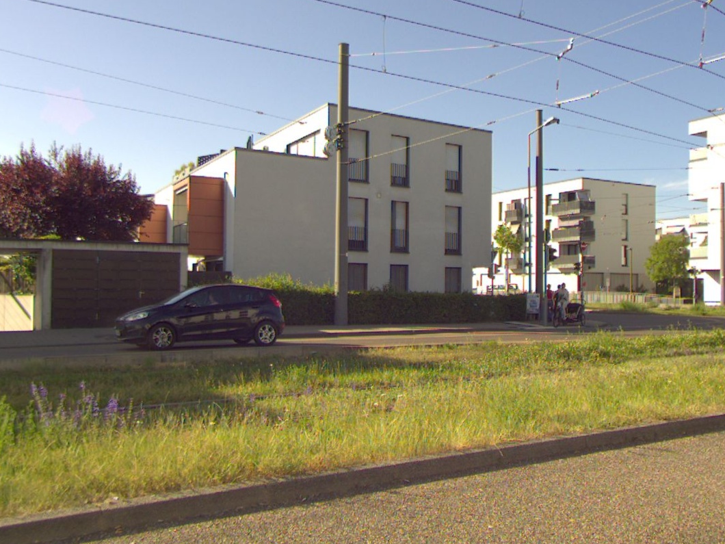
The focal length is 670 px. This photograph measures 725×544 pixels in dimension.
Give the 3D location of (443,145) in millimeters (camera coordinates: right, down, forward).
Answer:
(3946, -5950, 32870)

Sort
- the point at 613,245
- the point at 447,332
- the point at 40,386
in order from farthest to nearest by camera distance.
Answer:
the point at 613,245, the point at 447,332, the point at 40,386

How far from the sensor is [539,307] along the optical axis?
2773 cm

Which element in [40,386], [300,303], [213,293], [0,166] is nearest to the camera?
[40,386]

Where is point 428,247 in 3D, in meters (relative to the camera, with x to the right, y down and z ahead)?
(3.11, -1.12, 32.05)

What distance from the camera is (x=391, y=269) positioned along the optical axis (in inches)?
1221

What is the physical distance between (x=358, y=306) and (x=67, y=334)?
35.9ft

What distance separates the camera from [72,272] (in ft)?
66.6

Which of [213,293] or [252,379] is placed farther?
[213,293]

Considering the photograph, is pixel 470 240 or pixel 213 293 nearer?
pixel 213 293

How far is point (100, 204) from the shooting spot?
1053 inches

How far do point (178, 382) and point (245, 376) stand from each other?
1.15 metres

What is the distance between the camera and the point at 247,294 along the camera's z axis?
1724cm

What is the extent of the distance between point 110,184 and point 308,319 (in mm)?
10365

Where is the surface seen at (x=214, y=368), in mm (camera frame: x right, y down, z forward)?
(-2356, 1468, 10648)

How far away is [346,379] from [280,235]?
18.3 m

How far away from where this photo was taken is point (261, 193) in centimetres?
2739

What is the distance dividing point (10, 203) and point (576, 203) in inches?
2403

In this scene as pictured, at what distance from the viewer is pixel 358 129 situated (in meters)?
30.2

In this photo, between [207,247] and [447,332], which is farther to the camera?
[207,247]

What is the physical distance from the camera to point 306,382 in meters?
9.81

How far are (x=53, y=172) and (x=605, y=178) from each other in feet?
213

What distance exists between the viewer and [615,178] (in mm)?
78163
